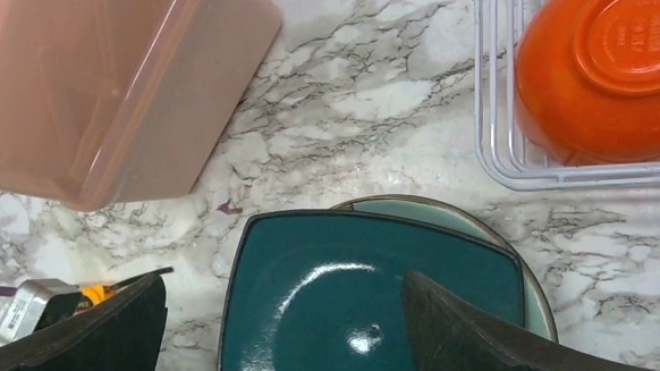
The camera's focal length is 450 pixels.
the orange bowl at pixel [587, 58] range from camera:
0.201 metres
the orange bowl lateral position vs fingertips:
0.138 metres right
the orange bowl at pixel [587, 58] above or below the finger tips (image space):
above
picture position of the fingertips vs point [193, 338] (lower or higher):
higher
